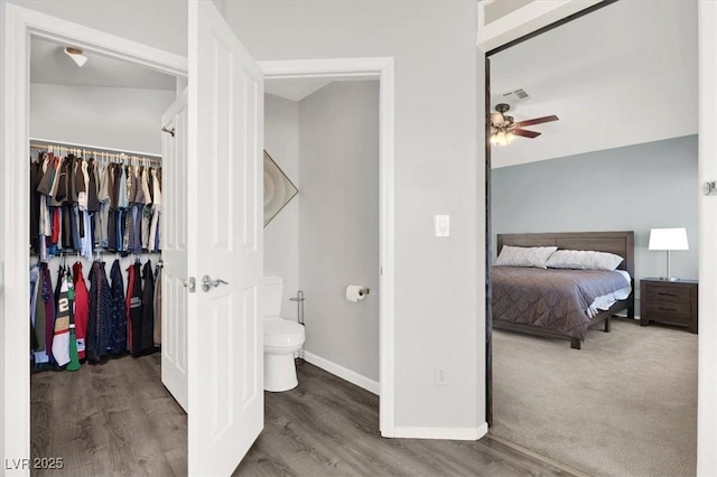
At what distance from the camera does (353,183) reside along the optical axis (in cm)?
299

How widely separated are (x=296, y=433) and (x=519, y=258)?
7.03ft

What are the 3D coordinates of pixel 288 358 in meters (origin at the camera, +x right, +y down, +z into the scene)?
(-0.52, 0.90, 2.83)

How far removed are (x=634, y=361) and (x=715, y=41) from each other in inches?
83.0

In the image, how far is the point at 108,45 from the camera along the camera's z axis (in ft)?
6.00

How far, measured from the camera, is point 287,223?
3545mm

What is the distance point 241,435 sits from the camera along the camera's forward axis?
1842 mm

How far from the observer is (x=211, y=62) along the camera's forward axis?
160 centimetres

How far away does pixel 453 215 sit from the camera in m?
2.11

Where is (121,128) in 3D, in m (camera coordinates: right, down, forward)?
(-2.37, -1.11, 3.80)

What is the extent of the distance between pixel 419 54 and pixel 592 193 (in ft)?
5.24

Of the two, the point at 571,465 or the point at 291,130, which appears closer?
the point at 571,465

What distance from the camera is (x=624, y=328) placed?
2625mm

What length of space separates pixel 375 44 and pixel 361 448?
2245 millimetres

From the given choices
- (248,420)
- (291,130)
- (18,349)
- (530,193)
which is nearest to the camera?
(18,349)

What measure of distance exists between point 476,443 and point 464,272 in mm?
926

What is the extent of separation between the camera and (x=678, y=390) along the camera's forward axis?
2.53 meters

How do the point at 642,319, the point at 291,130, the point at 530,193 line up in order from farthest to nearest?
the point at 291,130 > the point at 530,193 > the point at 642,319

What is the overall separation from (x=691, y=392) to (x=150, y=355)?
4.34m

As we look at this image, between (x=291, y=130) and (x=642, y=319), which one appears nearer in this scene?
(x=642, y=319)

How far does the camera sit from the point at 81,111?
3.61 metres

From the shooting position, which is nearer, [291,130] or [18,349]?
[18,349]

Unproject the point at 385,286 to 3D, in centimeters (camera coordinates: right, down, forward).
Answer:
(16, 27, 218)
